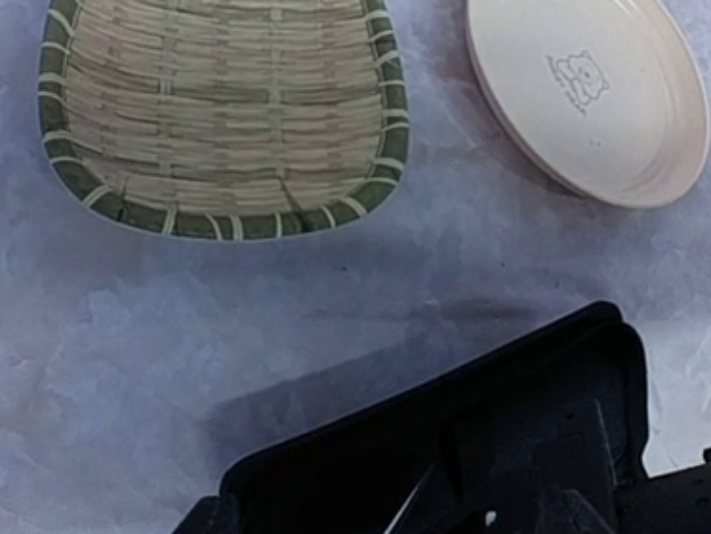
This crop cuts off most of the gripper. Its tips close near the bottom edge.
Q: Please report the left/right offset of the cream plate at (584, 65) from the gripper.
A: 0.135m right
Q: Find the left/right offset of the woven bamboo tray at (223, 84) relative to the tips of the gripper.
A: 0.076m left
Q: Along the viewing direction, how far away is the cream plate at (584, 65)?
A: 0.428m
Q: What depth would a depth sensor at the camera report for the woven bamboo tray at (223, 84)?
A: 0.316m
